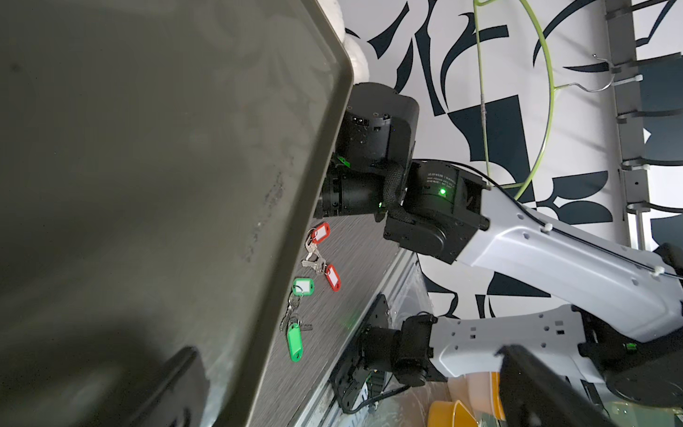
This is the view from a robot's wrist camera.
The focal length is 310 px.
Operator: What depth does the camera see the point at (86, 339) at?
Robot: 85 mm
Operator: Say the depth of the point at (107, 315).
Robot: 89 mm
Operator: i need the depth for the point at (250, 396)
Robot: 122 mm
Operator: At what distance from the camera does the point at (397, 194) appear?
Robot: 278 mm
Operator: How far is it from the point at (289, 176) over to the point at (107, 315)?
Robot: 87 mm
